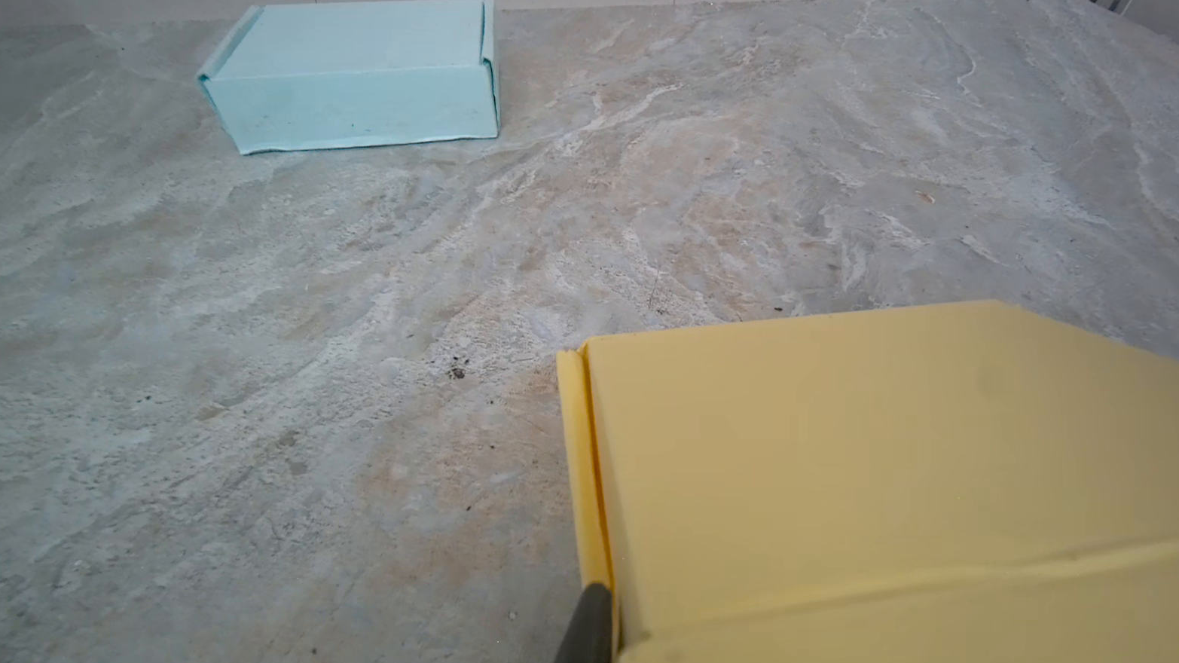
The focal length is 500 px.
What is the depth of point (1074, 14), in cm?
48.0
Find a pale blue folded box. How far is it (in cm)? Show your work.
Pixel: (355, 76)
Opposite edges: (199, 83), (495, 66)
Size in pixels = sqrt((495 - 199)**2 + (83 - 66)**2) = 296 px
True size ~ 15.5 cm
Distance = focal length * true size / size in pixels = 500 * 15.5 / 296 = 26.2 cm
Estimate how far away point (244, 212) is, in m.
0.264
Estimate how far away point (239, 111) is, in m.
0.283
